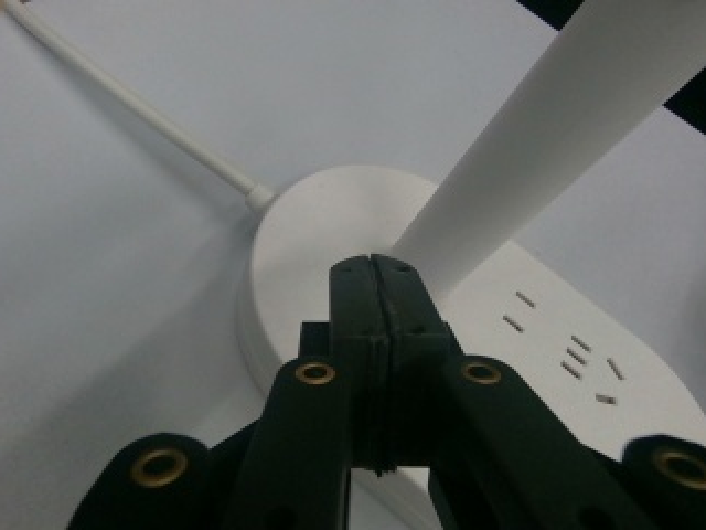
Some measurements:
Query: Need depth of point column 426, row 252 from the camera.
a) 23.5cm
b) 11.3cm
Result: b
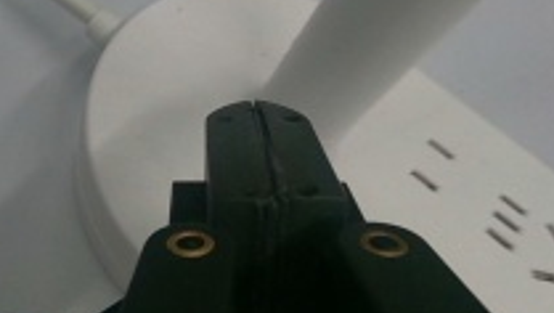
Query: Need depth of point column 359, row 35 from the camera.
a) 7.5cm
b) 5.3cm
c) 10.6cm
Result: c
